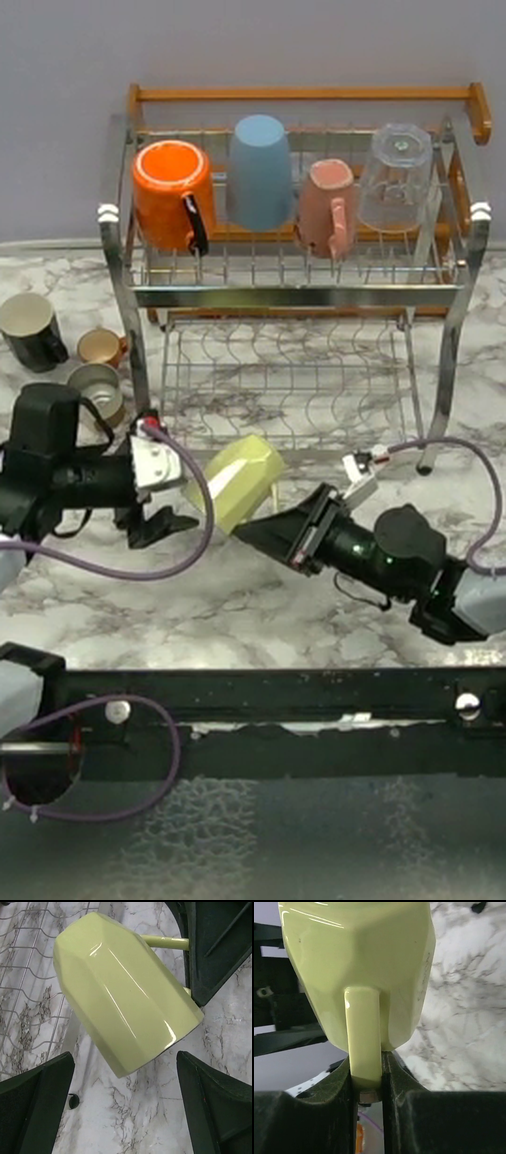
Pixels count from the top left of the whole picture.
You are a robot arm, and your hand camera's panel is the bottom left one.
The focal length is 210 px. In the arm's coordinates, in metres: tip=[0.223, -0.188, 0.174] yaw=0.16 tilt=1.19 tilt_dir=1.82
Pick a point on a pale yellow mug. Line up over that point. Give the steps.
Pale yellow mug: pixel (122, 1001)
Where the gripper would land: (124, 1056)
Gap right in the image ≈ 0.006 m
Gap up in the image ≈ 0.029 m
Image right, in the arm's axes = (cos(yaw), sin(yaw)) = (cos(0.16), sin(0.16)) = (0.987, 0.159)
Image up, in the arm's axes = (-sin(yaw), cos(yaw)) = (-0.159, 0.987)
Move = gap right × image right + gap up × image up = 0.006 × (0.987, 0.159) + 0.029 × (-0.159, 0.987) = (0.001, 0.030) m
Goal = tip + move = (0.223, -0.188) + (0.001, 0.030) = (0.224, -0.158) m
Distance to move = √(0.001² + 0.030²) = 0.030 m
Lined up before the move (within 0.02 m)? 0.030 ≥ 0.02, so no
